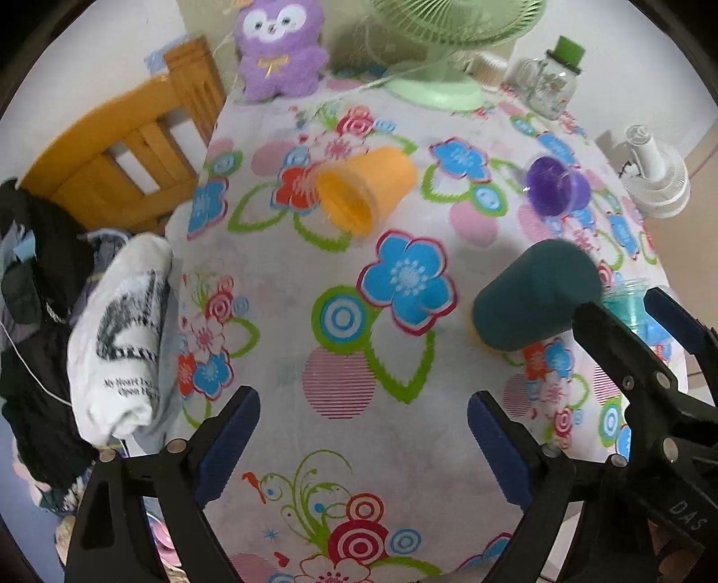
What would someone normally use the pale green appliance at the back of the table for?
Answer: It is a fan, normally used to blow air and keep people cool.
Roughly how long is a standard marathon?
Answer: About 42.2 kilometres
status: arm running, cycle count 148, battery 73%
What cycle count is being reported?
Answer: 148 cycles
Which is the far one, point 260,472 or point 244,200?
Answer: point 244,200
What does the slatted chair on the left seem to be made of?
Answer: It seems to be made of wood.
depth of the orange cup seen at 364,193
I need it in millimeters.
Answer: 185 mm
what is distance of point 484,274 to the camera
I need it in millimeters.
Answer: 239 mm
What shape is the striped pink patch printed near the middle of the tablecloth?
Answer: A circle
